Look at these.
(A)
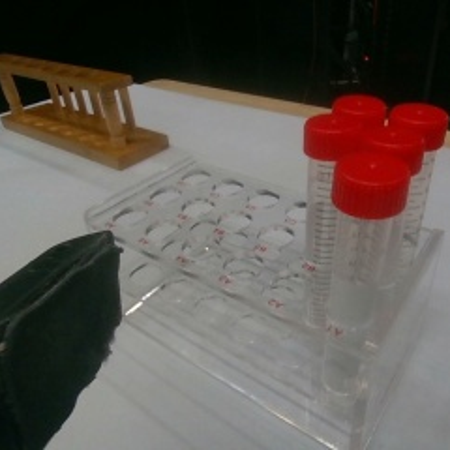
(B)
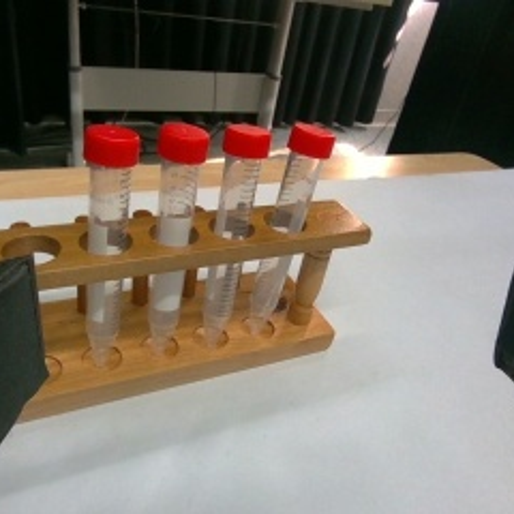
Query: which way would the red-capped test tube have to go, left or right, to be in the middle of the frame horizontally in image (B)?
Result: Right.
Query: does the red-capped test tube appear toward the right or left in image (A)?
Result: Right.
